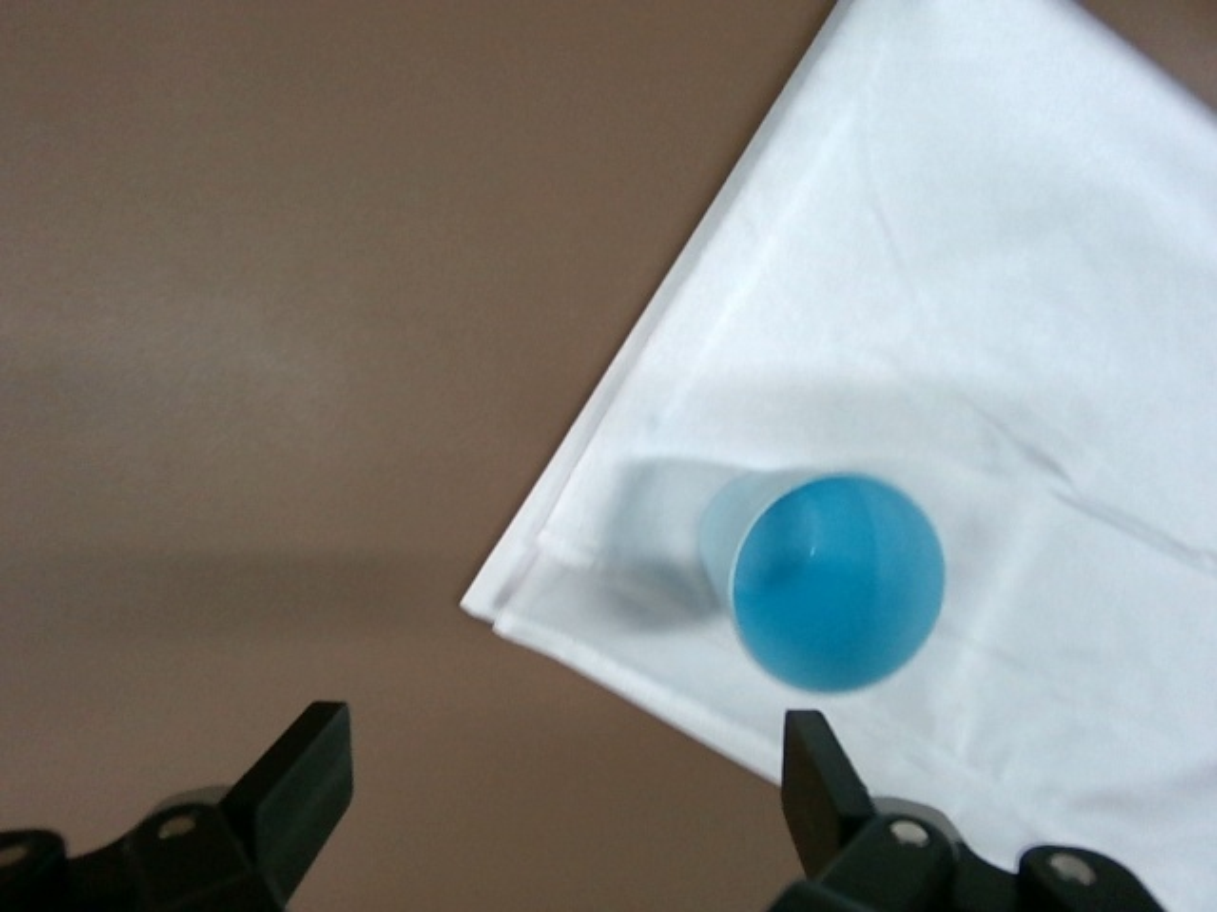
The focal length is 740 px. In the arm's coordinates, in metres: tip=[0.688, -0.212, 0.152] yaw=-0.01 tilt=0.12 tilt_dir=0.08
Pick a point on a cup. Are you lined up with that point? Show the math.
Cup: at (826, 569)
Spot straight below the gripper: (547, 584)
Gap right in the picture ≈ 0.120 m
Gap up in the picture ≈ 0.003 m
Picture right, in the arm's axes = (cos(yaw), sin(yaw)) = (cos(-0.01), sin(-0.01)) = (1.000, -0.010)
Picture up, in the arm's axes = (-sin(yaw), cos(yaw)) = (0.010, 1.000)
Move = gap right · picture right + gap up · picture up = 0.120 · (1.000, -0.010) + 0.003 · (0.010, 1.000) = (0.120, 0.002) m
Target = tip + move = (0.688, -0.212) + (0.120, 0.002) = (0.808, -0.210) m
Distance to move = √(0.120² + 0.002²) = 0.120 m
Lined up (within 0.02 m)? 0.120 ≥ 0.02, so no
